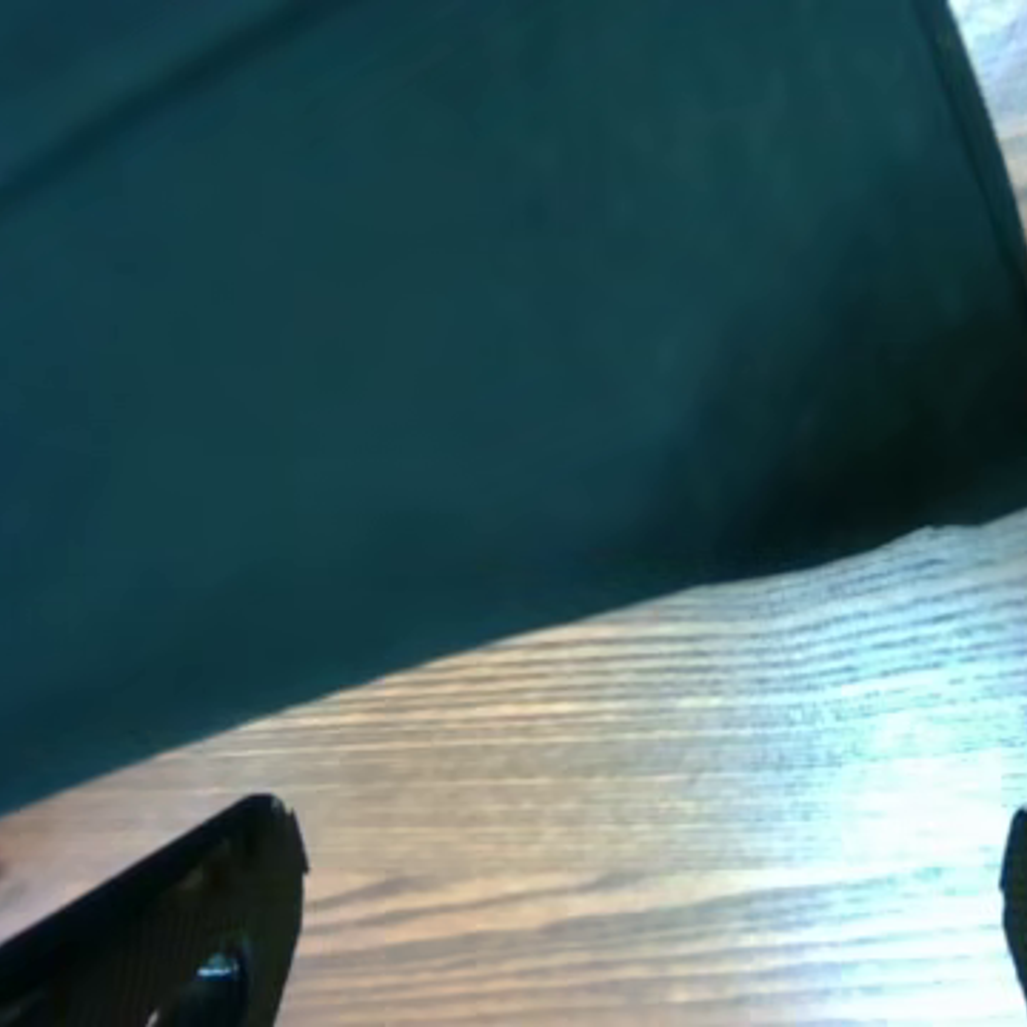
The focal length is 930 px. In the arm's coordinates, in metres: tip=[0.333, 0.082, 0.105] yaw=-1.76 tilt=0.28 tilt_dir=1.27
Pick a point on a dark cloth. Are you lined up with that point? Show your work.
Dark cloth: at (338, 338)
Spot straight below the gripper: (800, 476)
Gap right in the picture: about -0.108 m
Gap up in the picture: about 0.022 m
Picture right, in the arm's axes = (cos(yaw), sin(yaw)) = (cos(-1.76), sin(-1.76)) = (-0.188, -0.982)
Picture up, in the arm's axes = (-sin(yaw), cos(yaw)) = (0.982, -0.188)
Move = gap right * picture right + gap up * picture up = -0.108 * (-0.188, -0.982) + 0.022 * (0.982, -0.188) = (0.042, 0.102) m
Target = tip + move = (0.333, 0.082) + (0.042, 0.102) = (0.375, 0.184) m
Length of the move = sqrt(0.042^2 + 0.102^2) = 0.110 m
Lined up (within 0.02 m)? 0.110 >= 0.02, so no
